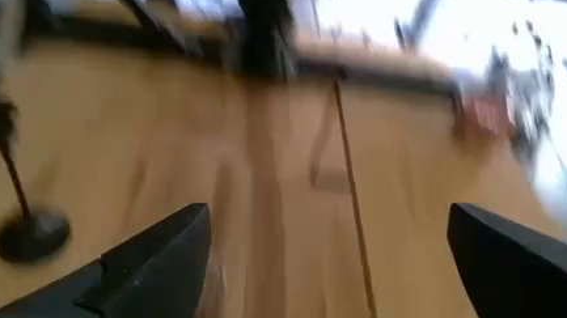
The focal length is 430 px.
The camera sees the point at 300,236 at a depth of 51.0 cm.
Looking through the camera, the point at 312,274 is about 47.8 cm away.
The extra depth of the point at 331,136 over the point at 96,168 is 12.5 cm.
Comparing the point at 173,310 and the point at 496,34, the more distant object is the point at 496,34.
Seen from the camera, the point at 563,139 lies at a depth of 225.6 cm.
